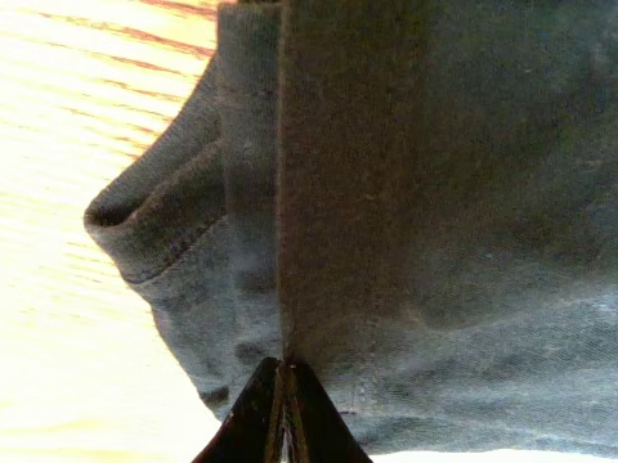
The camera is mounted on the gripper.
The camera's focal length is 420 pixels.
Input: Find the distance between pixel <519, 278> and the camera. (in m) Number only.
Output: 0.096
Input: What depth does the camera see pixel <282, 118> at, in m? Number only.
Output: 0.087
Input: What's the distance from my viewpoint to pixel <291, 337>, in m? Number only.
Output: 0.111
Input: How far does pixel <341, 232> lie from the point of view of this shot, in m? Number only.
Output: 0.099
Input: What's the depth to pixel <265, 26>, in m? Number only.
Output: 0.080
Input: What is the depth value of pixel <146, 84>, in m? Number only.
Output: 0.091
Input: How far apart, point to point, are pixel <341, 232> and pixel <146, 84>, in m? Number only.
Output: 0.055
